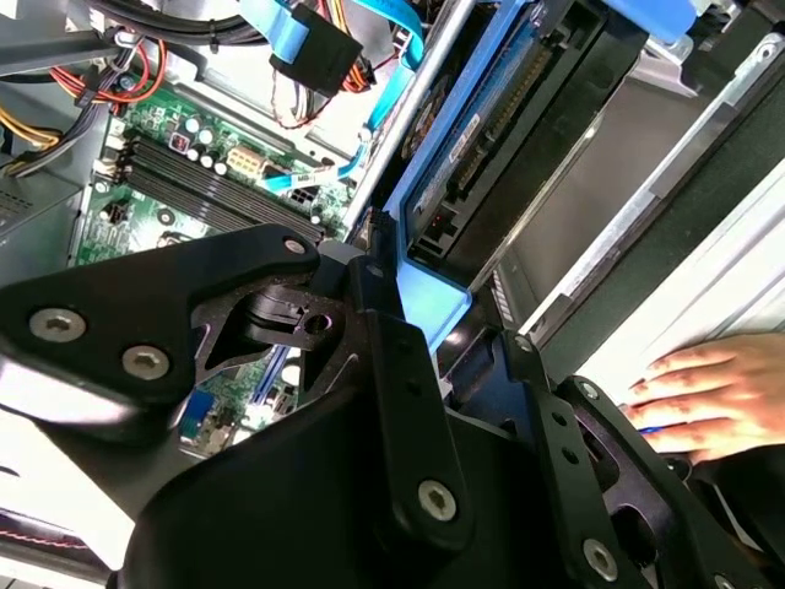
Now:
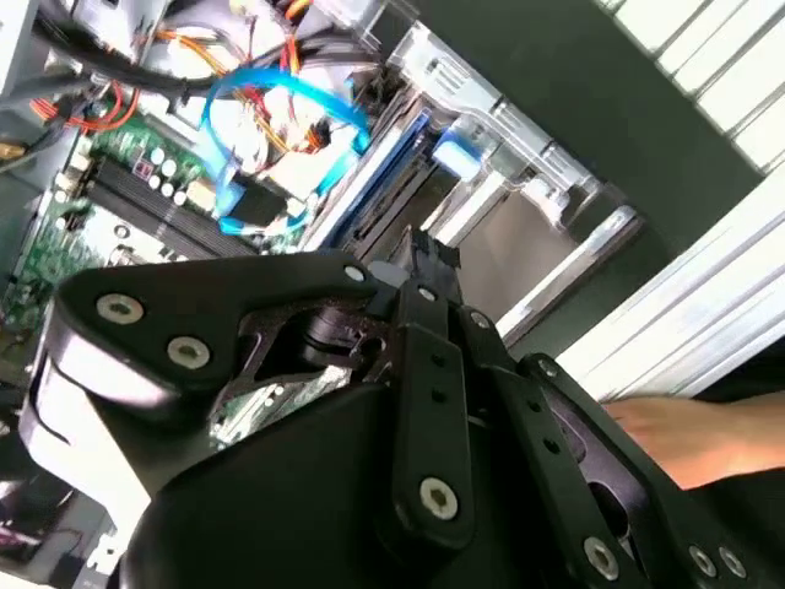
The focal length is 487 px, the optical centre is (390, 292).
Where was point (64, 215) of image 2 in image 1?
[106, 207]
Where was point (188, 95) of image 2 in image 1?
[216, 42]
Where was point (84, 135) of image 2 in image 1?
[116, 116]
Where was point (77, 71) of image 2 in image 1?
[100, 34]
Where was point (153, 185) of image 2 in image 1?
[192, 158]
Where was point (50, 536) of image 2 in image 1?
hidden
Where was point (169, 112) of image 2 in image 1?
[199, 78]
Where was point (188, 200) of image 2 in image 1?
[229, 170]
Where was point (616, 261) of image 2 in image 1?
[765, 111]
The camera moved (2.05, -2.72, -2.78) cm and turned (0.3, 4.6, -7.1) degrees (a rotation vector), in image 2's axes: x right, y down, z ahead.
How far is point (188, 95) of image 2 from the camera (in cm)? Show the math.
Match in image 1: (216, 42)
Lens distortion: small
Without the rotation = (216, 42) rotated by (-0.3, -4.6, 7.1) degrees = (205, 15)
Shift in y = 15 - 95 = -80 px
Pixels from centre = 15 - 292 = -277 px
Depth = (focal length * move down - pixels from centre * move ahead) / shift = (487 * (-2.72) - (-277) * (-2.78)) / (-80) = (-1324.64 - 770.06) / (-80) = -2094.7 / (-80) = 26.2 cm
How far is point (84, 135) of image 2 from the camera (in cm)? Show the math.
Match in image 1: (116, 116)
Lens distortion: small
Without the rotation = (116, 116) rotated by (-0.3, -4.6, 7.1) degrees = (88, 74)
Shift in y = 74 - 135 = -61 px
Pixels from centre = 74 - 292 = -218 px
Depth = (focal length * move down - pixels from centre * move ahead) / shift = (487 * (-2.72) - (-218) * (-2.78)) / (-61) = (-1324.64 - 606.04) / (-61) = -1930.68 / (-61) = 31.7 cm
